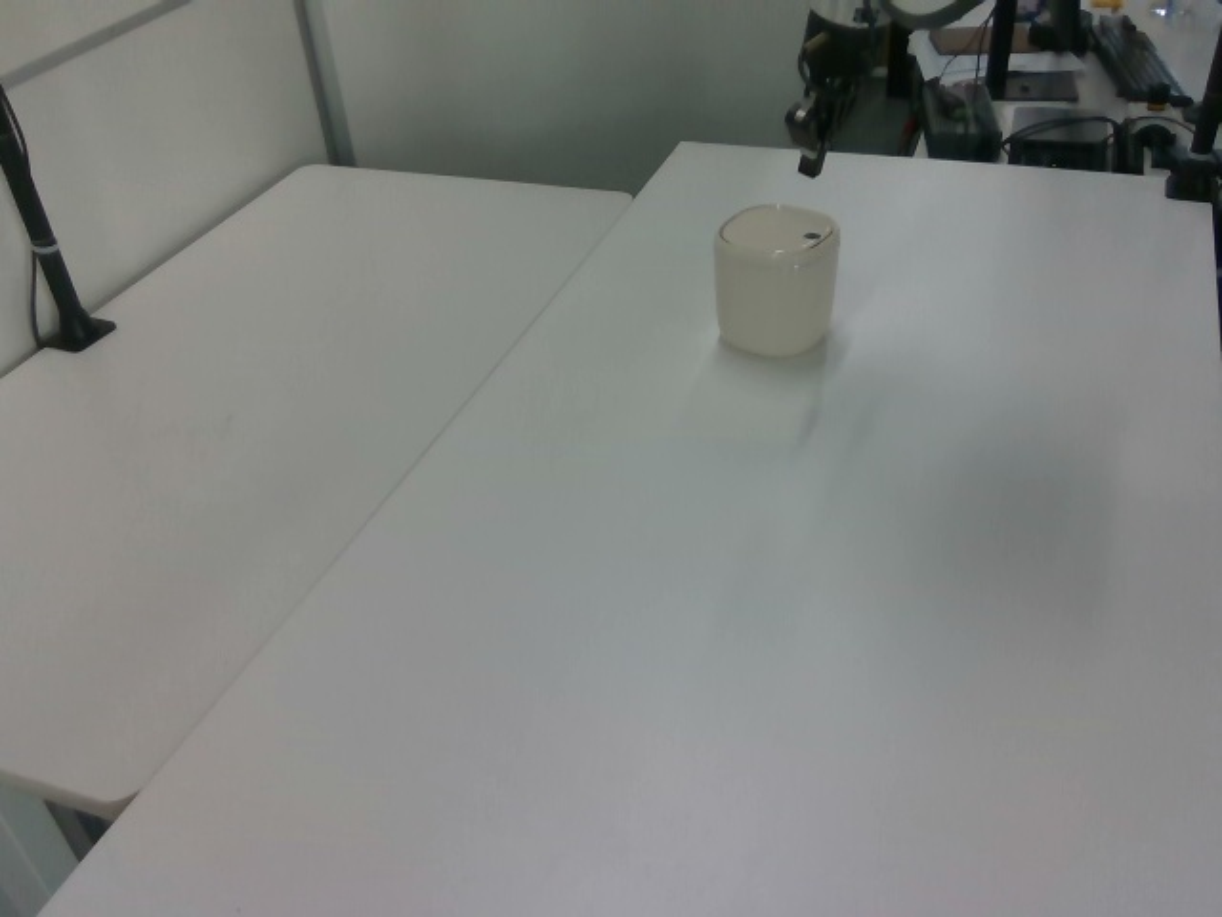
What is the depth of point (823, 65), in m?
1.115
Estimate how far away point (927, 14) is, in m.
0.945
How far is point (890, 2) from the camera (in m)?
0.954
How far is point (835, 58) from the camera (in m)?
1.105
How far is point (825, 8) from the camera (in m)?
1.074
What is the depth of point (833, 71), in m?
1.115
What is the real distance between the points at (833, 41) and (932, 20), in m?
0.158
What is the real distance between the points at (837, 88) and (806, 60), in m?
0.047
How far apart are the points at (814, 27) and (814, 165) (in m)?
0.156
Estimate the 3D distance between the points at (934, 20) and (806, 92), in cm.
20.2
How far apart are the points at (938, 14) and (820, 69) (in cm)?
18.8
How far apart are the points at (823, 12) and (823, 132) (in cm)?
13.4
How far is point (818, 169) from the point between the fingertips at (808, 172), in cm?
1.6
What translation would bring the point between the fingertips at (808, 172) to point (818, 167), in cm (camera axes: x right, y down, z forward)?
0.7, -0.2, -1.6
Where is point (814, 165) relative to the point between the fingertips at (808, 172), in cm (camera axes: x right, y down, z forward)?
0.3, -0.4, -1.8
